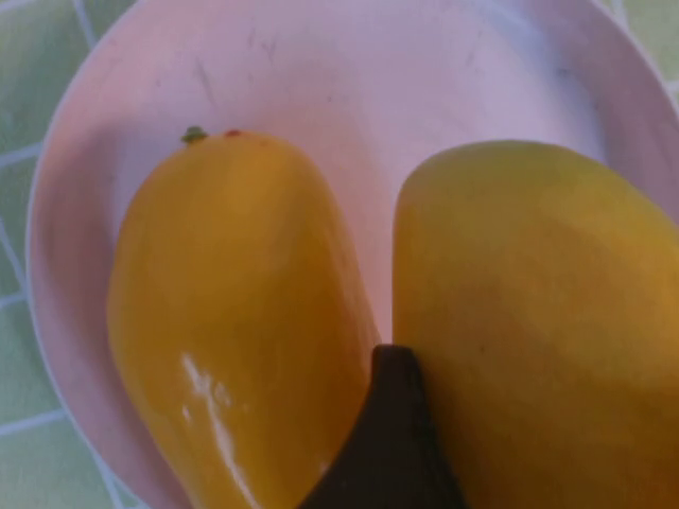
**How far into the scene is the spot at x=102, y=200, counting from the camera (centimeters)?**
Roughly 19.6 cm.

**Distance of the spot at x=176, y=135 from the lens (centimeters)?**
Roughly 19.7 cm.

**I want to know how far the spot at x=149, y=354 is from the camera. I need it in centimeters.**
Roughly 15.0 cm.

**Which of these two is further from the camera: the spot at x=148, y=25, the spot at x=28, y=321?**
The spot at x=28, y=321.

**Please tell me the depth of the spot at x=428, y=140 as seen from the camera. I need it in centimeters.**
Roughly 19.5 cm.

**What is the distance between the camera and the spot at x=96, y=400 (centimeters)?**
Roughly 20.0 cm.

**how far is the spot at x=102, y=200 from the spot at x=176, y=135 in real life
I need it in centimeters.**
Roughly 3.0 cm.

